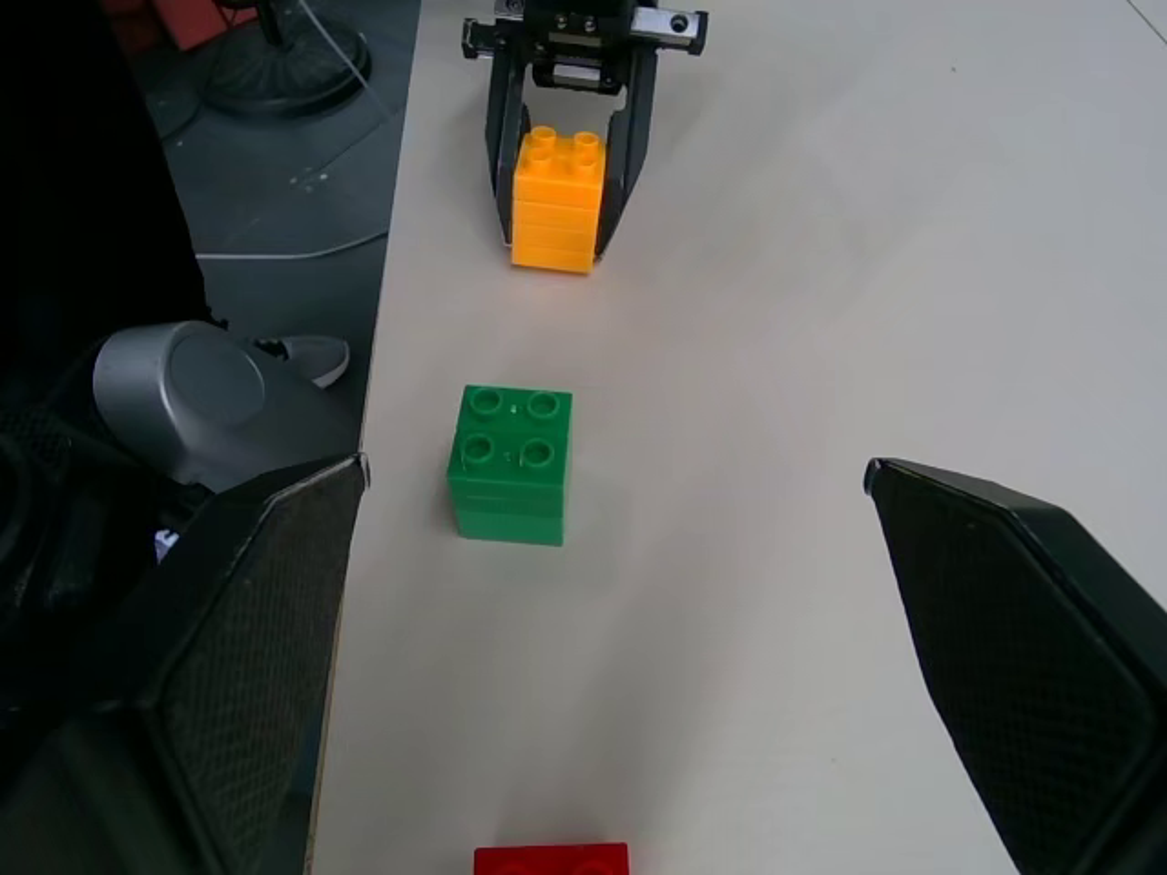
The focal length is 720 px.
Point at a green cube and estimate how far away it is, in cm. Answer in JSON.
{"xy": [507, 465], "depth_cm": 18.5}
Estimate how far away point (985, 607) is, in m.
0.073
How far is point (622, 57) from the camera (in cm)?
26.1
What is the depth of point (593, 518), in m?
0.220
